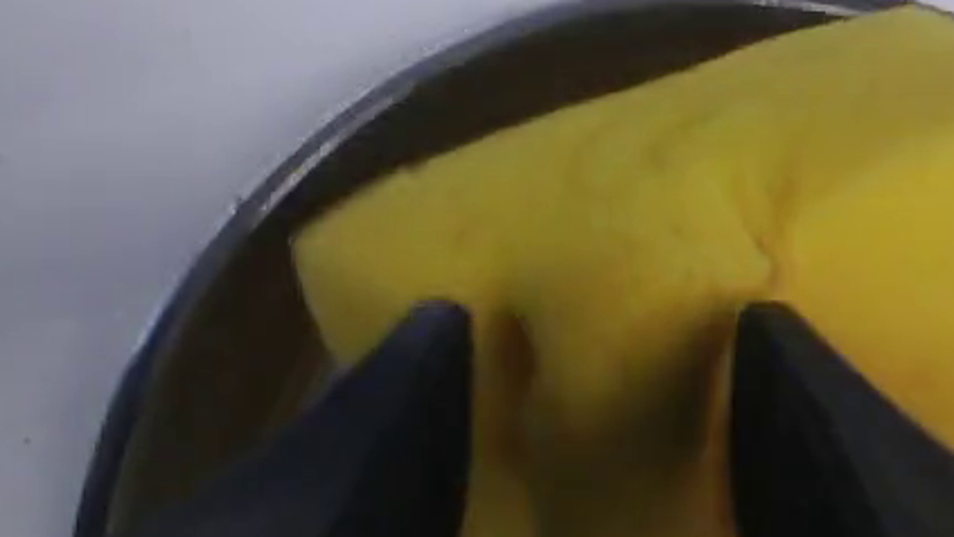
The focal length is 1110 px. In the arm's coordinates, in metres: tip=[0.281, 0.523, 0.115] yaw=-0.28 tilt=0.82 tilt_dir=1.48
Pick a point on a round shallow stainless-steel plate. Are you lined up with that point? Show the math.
Round shallow stainless-steel plate: at (296, 168)
Going straight down, the gripper lands at: (616, 455)
Offset right in the image ≈ -0.089 m
Offset up in the image ≈ 0.082 m
Image right, in the arm's axes = (cos(yaw), sin(yaw)) = (cos(-0.28), sin(-0.28)) = (0.961, -0.276)
Image up, in the arm's axes = (-sin(yaw), cos(yaw)) = (0.276, 0.961)
Move = offset right × image right + offset up × image up = -0.089 × (0.961, -0.276) + 0.082 × (0.276, 0.961) = (-0.063, 0.103) m
Goal = tip + move = (0.281, 0.523) + (-0.063, 0.103) = (0.218, 0.626) m
Distance to move = √((-0.063)² + 0.103²) = 0.121 m
Lined up (within 0.02 m)? 0.121 ≥ 0.02, so no
